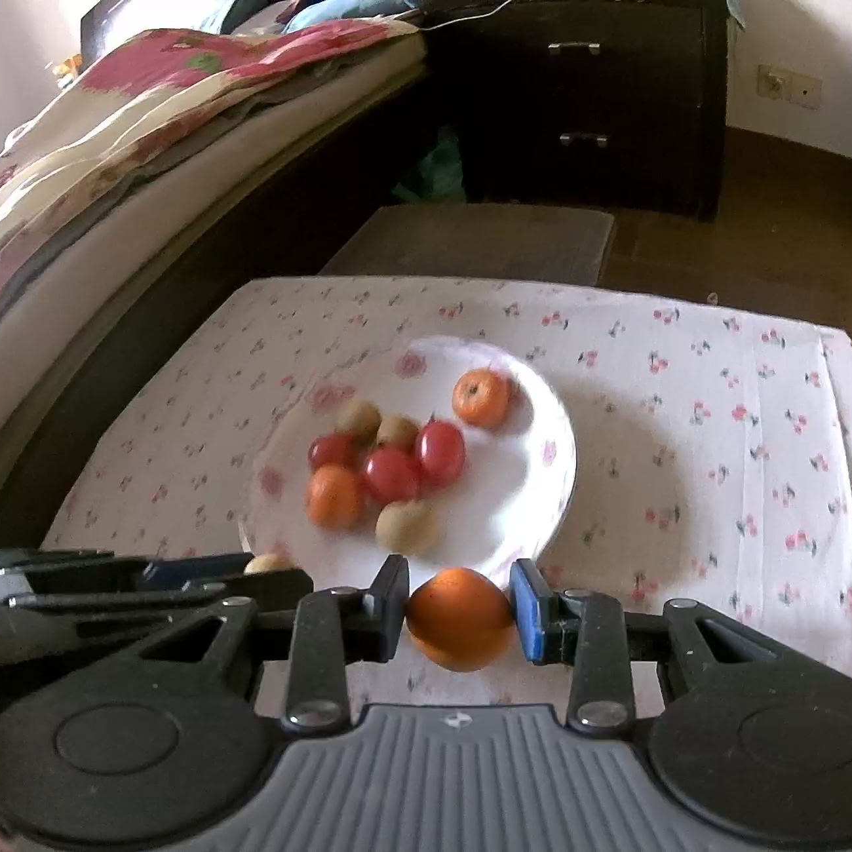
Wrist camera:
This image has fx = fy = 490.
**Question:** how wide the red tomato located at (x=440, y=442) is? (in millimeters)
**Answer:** 26

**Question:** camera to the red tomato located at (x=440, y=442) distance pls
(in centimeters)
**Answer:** 25.9

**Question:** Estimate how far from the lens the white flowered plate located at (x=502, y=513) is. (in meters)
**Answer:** 0.253

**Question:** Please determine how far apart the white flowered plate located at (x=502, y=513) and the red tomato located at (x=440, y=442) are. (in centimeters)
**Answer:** 5.0

